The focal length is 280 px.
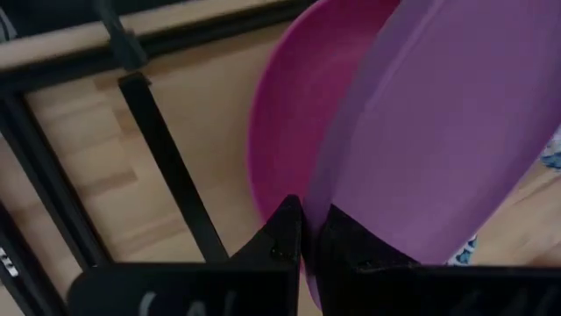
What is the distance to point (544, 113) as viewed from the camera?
0.17 meters

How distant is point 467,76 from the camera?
0.402 feet

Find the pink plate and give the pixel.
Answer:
(294,132)

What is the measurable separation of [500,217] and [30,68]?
0.66m

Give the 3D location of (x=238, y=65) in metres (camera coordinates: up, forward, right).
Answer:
(0.103, 0.305, -0.047)

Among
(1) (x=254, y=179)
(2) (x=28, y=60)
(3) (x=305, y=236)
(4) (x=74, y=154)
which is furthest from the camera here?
(4) (x=74, y=154)

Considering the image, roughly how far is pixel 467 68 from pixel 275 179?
0.10 metres

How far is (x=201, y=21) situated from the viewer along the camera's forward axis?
27.5 centimetres

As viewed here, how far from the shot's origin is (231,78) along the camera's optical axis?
305 millimetres

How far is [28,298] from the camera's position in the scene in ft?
0.85

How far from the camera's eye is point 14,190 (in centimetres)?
25.0

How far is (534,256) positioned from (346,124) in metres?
0.67

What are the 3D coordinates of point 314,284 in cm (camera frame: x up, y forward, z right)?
(-4.1, 9.4, 1.1)

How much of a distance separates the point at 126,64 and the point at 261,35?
0.14 meters

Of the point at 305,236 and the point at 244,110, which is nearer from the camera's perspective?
the point at 305,236

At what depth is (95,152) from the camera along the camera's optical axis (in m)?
0.27

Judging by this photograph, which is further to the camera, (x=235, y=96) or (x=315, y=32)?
(x=235, y=96)

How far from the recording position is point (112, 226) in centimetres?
28.3
